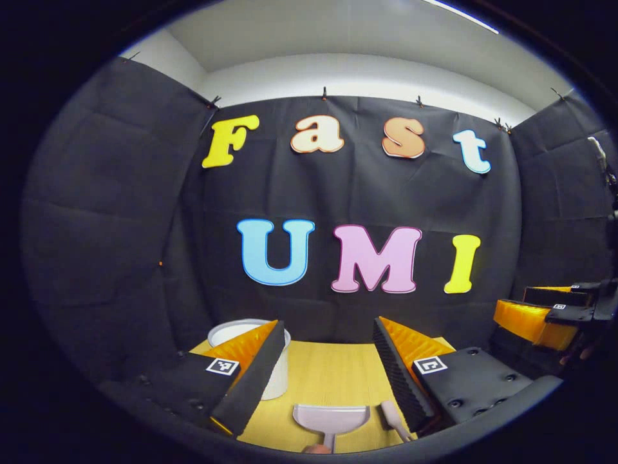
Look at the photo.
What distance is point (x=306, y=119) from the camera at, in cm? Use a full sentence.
Seen from the camera, point (x=306, y=119) lies at a depth of 59.2 cm.
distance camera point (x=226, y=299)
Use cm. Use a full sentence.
Point (x=226, y=299) lies at roughly 57.1 cm from the camera.
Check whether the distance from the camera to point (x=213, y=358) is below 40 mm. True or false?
False.
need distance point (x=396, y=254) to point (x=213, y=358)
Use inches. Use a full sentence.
As the crow flies, point (x=396, y=254) to point (x=213, y=358) is 20.4 in.
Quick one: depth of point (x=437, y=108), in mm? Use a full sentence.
The z-distance from the camera to point (x=437, y=108) is 513 mm.
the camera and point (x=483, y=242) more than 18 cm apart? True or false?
True.
